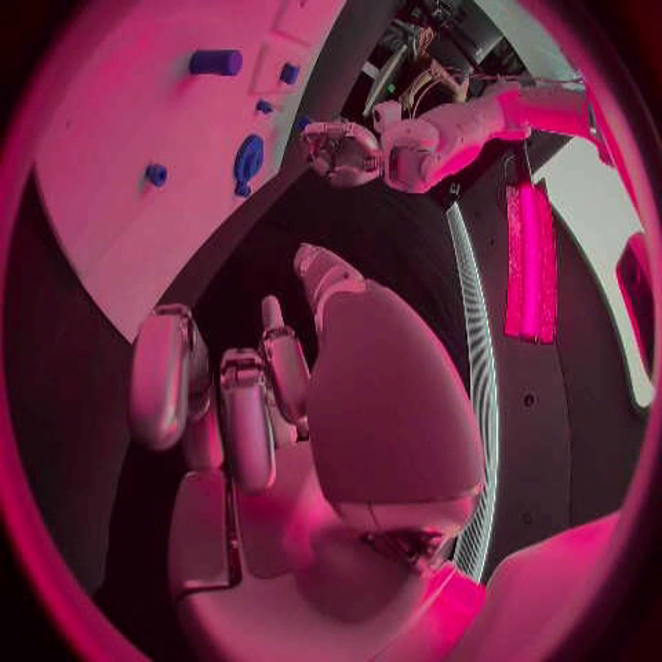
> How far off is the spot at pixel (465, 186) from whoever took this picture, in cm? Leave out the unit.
232.5
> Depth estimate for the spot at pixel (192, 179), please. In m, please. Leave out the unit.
0.143
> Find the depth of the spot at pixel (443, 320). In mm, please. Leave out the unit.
1386
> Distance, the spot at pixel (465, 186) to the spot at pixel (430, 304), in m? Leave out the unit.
2.599
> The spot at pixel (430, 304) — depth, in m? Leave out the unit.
1.365
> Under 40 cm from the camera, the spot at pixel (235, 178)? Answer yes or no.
Yes
